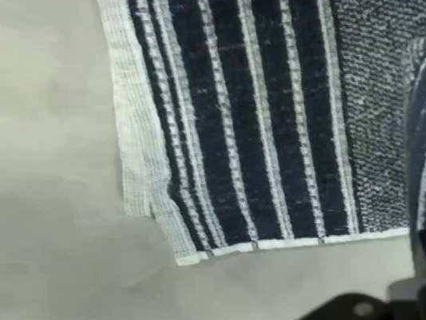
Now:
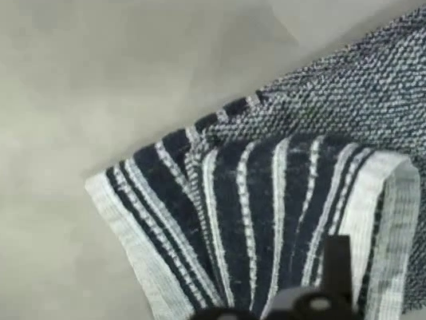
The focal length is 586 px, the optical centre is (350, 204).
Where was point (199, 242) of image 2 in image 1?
[202, 104]
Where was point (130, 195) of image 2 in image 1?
[146, 25]
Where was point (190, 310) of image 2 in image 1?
[166, 175]
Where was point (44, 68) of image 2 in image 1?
out of view
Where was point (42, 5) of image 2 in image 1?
out of view
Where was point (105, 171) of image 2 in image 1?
out of view
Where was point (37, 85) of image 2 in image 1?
out of view
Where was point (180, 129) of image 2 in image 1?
out of view
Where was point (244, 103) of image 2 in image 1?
out of view
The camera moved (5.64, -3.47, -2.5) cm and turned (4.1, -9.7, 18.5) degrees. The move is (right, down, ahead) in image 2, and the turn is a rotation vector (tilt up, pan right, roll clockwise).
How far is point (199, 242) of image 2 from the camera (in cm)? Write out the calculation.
In image 1: (202, 104)
Lens distortion: small
Without the rotation = (202, 104) rotated by (-4.1, 9.7, -18.5) degrees = (287, 183)
Parallax in x = 287 − 199 = 88 px
Pixels from centre = 287 − 350 = -63 px
Depth = (focal length × move right − pixels from centre × move ahead) ÷ parallax = (586 × 5.64 − (-63) × (-2.5)) ÷ 88 = (3305.04 − 157.5) ÷ 88 = 3147.54 ÷ 88 = 35.8 cm
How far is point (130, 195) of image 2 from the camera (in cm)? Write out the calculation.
In image 1: (146, 25)
Lens distortion: small
Without the rotation = (146, 25) rotated by (-4.1, 9.7, -18.5) degrees = (217, 130)
Parallax in x = 217 − 130 = 87 px
Pixels from centre = 217 − 350 = -133 px
Depth = (focal length × move right − pixels from centre × move ahead) ÷ parallax = (586 × 5.64 − (-133) × (-2.5)) ÷ 87 = (3305.04 − 332.5) ÷ 87 = 2972.54 ÷ 87 = 34.2 cm
